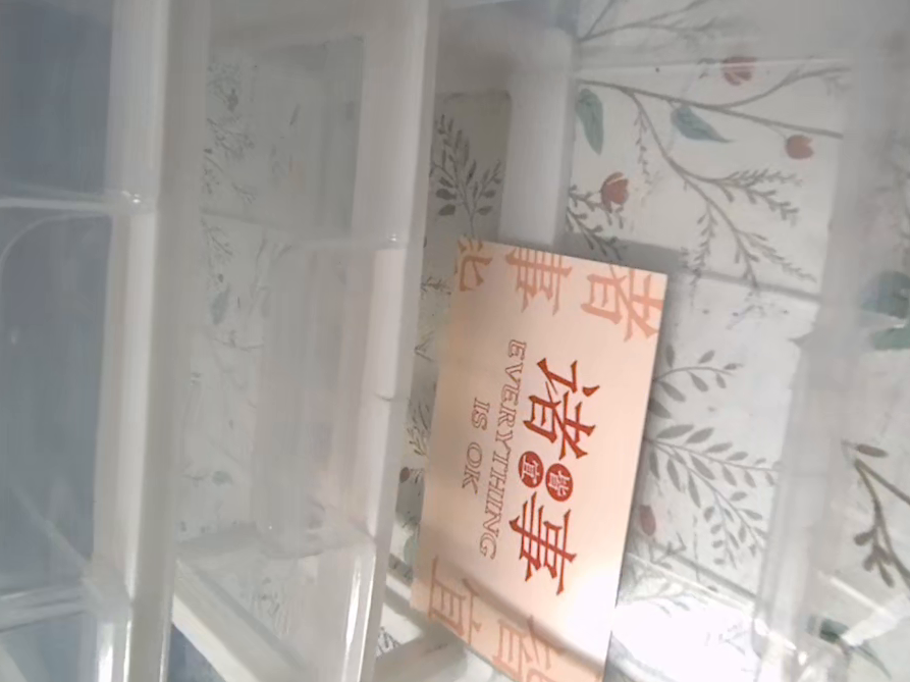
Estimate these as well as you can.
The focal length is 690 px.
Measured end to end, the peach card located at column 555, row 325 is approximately 146 mm.
